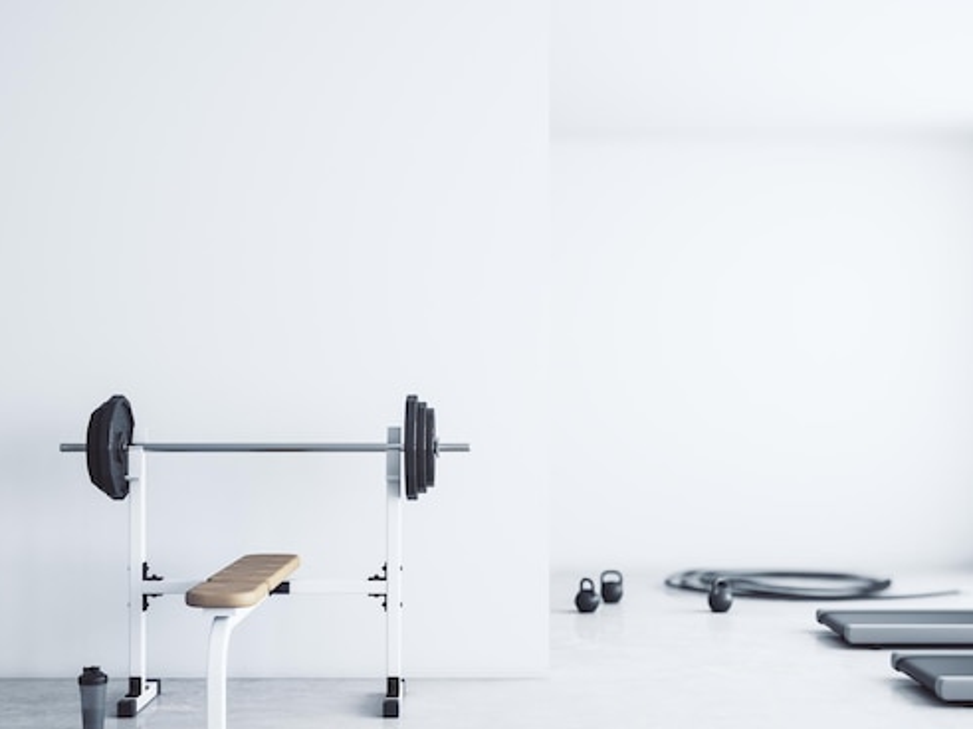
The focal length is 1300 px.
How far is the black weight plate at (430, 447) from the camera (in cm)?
425.4
